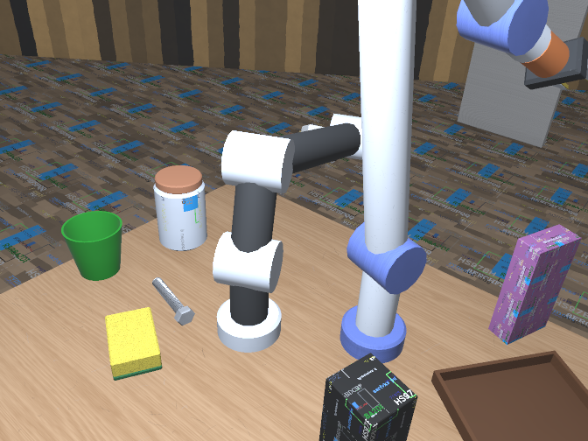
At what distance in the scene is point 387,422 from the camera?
517 mm

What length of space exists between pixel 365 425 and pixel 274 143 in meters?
0.330

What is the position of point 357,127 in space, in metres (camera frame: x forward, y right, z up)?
(0.839, 0.100, 0.147)

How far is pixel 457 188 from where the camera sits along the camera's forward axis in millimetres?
2462

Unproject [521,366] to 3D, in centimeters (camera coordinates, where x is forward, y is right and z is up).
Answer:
(72.6, 31.5, -20.2)

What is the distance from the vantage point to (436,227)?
2.172 metres

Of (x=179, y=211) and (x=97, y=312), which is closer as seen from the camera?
(x=97, y=312)

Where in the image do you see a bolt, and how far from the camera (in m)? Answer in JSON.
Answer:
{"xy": [174, 303], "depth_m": 0.788}

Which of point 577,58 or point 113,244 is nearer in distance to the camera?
point 577,58

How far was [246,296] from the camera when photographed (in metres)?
0.702

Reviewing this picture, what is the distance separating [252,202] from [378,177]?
0.165 m

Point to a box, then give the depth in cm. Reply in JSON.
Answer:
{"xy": [533, 283], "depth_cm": 70.7}

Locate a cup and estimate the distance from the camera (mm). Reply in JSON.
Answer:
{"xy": [98, 252], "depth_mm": 814}

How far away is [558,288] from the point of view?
755mm

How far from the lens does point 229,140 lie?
0.646 metres

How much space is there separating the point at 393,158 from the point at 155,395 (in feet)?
1.353

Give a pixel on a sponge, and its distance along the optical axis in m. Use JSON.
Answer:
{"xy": [132, 343], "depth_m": 0.702}

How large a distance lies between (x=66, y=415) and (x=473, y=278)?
1556 mm

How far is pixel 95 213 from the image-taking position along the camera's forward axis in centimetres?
86.5

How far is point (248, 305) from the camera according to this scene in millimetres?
711

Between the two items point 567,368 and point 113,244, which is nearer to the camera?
point 567,368
